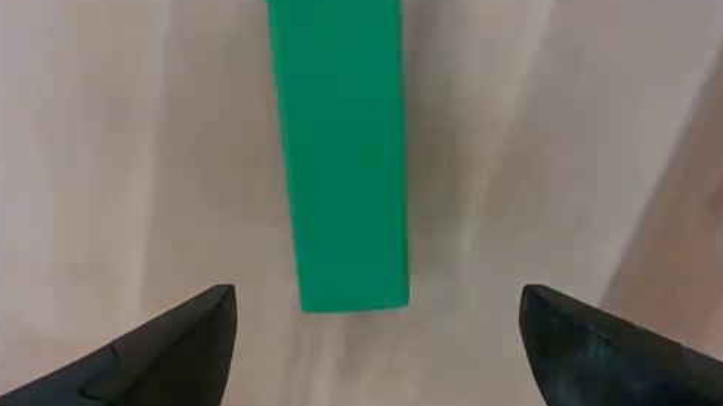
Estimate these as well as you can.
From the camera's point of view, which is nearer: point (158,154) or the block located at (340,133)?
The block located at (340,133).
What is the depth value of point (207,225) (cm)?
About 14 centimeters.
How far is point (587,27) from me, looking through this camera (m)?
About 0.12 meters.
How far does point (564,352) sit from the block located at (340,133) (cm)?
About 6 centimeters.
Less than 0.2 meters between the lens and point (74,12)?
Yes.
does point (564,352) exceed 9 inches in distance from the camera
No.
